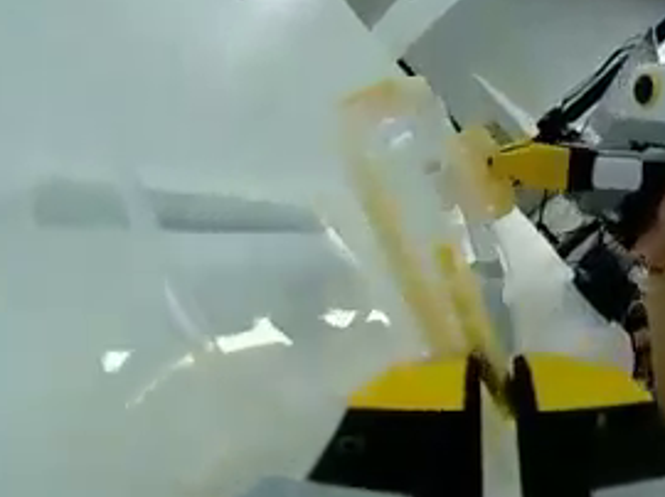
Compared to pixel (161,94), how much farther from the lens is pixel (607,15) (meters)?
3.78 m.
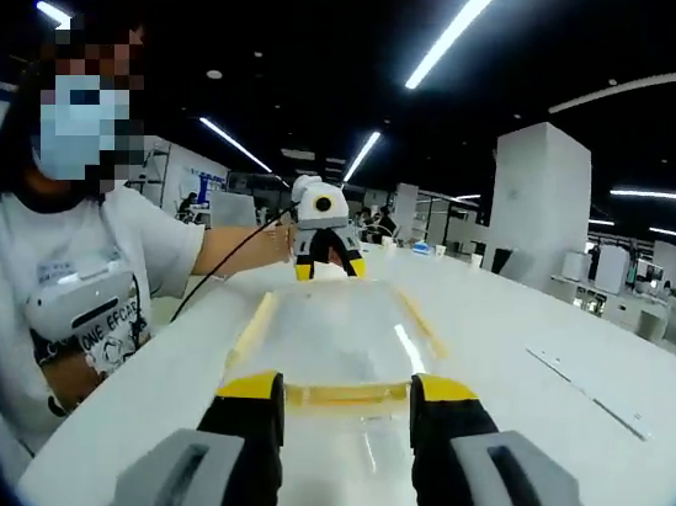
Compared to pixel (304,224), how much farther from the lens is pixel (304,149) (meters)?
5.02 m.
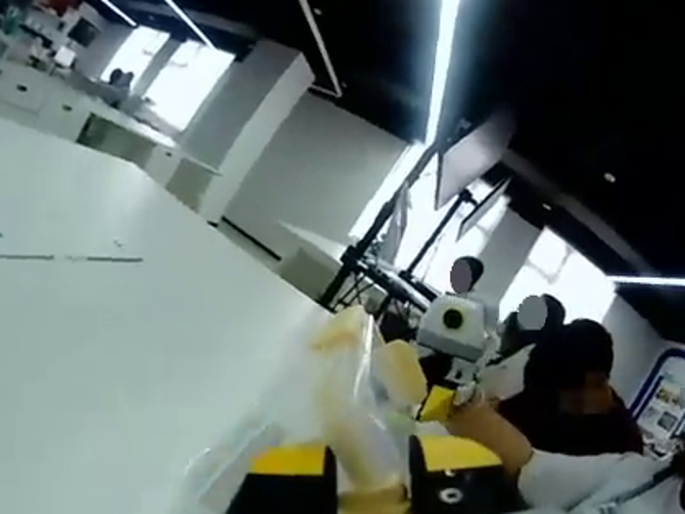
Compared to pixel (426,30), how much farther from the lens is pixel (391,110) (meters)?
1.93 m.
